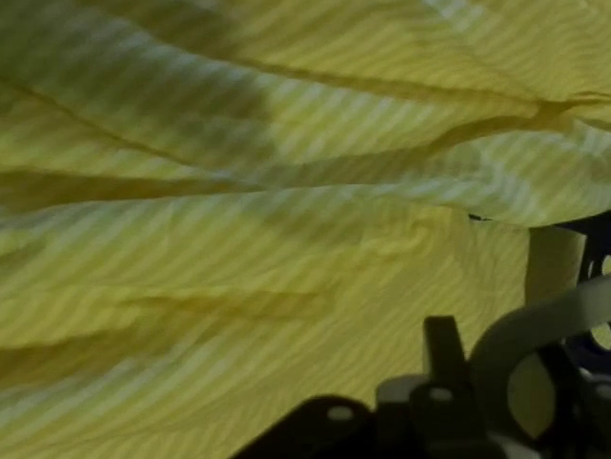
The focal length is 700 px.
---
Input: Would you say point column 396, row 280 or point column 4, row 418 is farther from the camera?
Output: Point column 396, row 280.
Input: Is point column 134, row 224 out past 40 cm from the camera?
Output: No.
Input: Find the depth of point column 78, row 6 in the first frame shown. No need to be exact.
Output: About 25 cm.
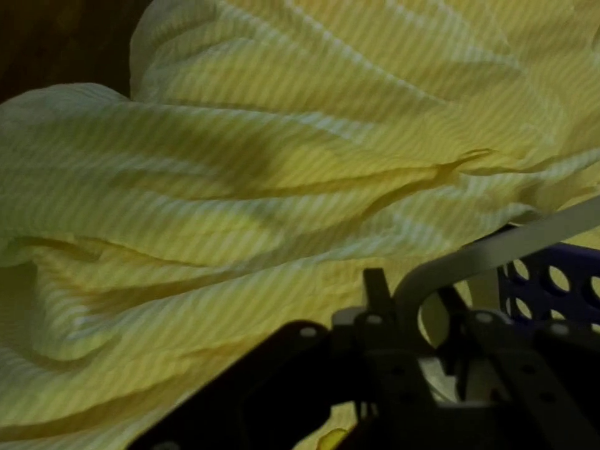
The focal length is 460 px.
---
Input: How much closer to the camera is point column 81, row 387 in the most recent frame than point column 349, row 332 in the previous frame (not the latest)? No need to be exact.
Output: 5 cm.
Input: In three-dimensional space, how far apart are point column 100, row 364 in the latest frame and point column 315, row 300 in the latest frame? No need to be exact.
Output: About 13 cm.
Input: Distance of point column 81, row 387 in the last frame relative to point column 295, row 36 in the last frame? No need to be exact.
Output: About 24 cm.
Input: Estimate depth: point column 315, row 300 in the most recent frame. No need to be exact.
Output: About 28 cm.
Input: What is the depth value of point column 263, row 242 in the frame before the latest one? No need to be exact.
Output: About 26 cm.
